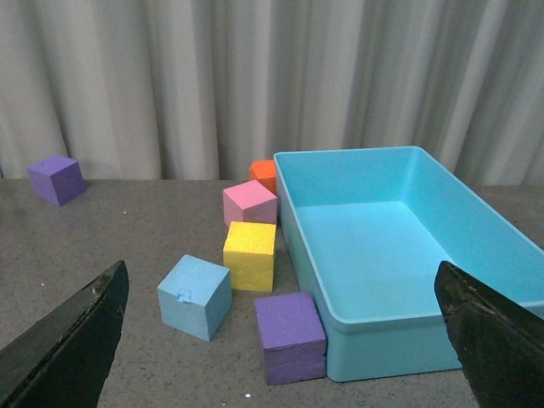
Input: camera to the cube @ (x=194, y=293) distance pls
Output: 15.5 in
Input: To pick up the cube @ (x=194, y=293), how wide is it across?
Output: 3.4 in
